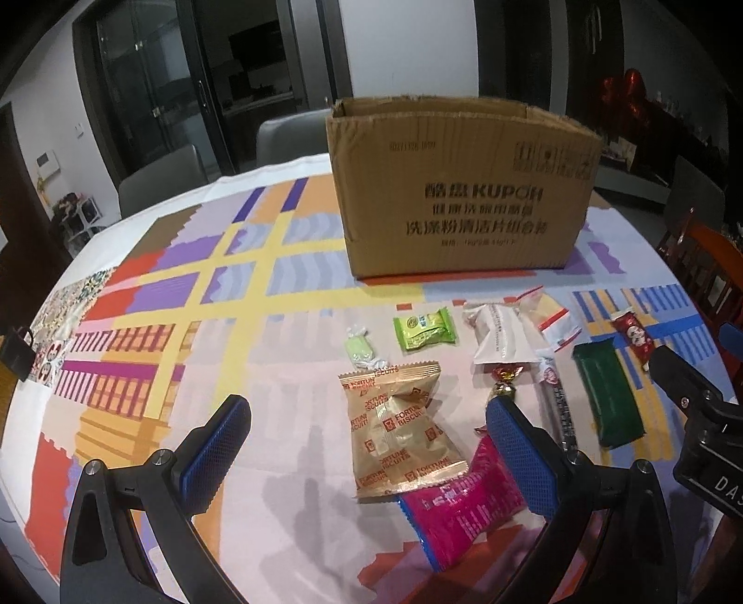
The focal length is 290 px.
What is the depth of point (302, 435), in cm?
18.3
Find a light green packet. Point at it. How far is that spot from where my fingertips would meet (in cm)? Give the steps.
Where the fingertips would meet: at (367, 390), depth ~ 13.1 cm
Light green packet: at (419, 330), depth ~ 21.8 cm
Ahead = object depth - fingertip depth = 21.8 - 13.1 = 8.7 cm
Right of the fingertips ~ 4.0 cm
Down from the fingertips ~ -2.4 cm
Total distance = sqrt(ahead**2 + right**2 + down**2) = sqrt(8.7**2 + 4.0**2 + (-2.4)**2) = 9.9 cm
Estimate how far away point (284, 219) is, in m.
0.38
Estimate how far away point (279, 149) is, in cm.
57.7
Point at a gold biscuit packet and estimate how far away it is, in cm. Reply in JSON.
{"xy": [400, 451], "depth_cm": 14.5}
